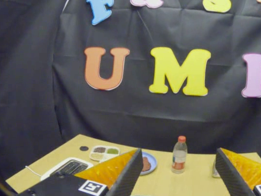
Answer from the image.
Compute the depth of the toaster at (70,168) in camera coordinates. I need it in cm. About 47.5 cm.
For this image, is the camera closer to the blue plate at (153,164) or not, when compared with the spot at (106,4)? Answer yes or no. Yes.
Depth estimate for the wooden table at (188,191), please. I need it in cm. About 50.0 cm.
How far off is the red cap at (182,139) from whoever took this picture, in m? About 0.593 m.
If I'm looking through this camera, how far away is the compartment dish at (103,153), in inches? About 32.6 in.
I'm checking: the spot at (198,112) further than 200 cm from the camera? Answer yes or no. No.
